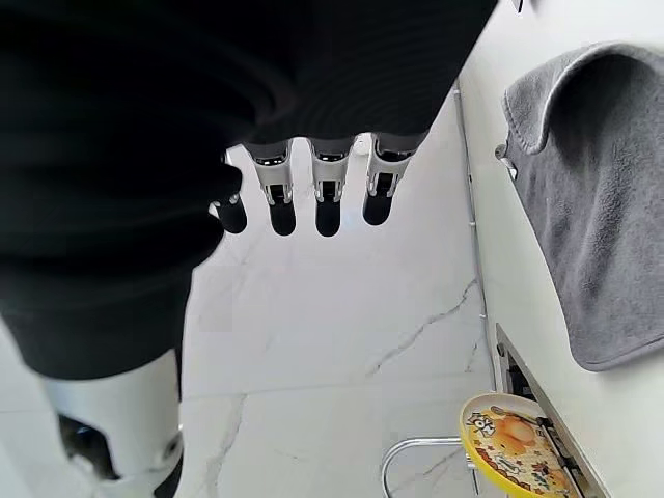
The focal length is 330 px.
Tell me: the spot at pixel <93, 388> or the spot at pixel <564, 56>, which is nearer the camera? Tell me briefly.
Closer: the spot at pixel <93, 388>
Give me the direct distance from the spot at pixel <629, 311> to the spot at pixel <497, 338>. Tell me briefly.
About 0.487 m, straight-line.
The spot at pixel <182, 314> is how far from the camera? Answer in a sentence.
It's about 0.076 m away.
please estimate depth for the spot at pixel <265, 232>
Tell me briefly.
Maybe 0.816 m.
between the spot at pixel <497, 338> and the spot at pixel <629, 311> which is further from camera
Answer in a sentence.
The spot at pixel <497, 338> is more distant.
